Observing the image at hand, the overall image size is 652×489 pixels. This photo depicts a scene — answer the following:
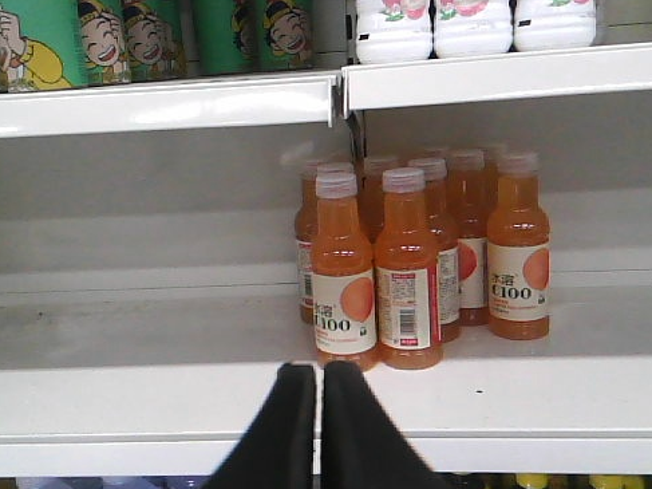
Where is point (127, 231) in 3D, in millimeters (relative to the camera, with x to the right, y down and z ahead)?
(-266, -17, 884)

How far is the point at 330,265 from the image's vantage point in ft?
2.063

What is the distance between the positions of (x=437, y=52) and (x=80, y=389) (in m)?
0.466

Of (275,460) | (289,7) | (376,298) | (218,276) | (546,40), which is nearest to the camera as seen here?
(275,460)

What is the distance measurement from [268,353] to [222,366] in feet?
0.172

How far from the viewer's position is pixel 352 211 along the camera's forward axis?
0.626 meters

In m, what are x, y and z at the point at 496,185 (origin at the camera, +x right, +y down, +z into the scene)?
(0.183, -0.063, 0.720)

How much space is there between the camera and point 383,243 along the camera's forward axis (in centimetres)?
63.6

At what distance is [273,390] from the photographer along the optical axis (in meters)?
0.104

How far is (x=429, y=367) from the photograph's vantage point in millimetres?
653

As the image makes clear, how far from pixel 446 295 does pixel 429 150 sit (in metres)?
0.198

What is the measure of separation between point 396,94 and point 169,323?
474 millimetres

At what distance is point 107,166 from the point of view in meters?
0.864

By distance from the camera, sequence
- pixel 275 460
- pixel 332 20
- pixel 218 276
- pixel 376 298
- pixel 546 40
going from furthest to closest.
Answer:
pixel 218 276 → pixel 332 20 → pixel 376 298 → pixel 546 40 → pixel 275 460

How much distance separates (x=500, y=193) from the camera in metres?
0.689

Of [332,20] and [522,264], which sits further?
[332,20]

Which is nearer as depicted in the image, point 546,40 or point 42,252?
point 546,40

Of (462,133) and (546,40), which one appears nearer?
(546,40)

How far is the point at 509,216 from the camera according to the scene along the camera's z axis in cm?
68.3

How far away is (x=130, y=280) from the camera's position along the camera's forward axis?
898 millimetres

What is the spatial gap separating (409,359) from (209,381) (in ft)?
0.655

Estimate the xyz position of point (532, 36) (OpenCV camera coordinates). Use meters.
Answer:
(0.162, -0.163, 0.527)
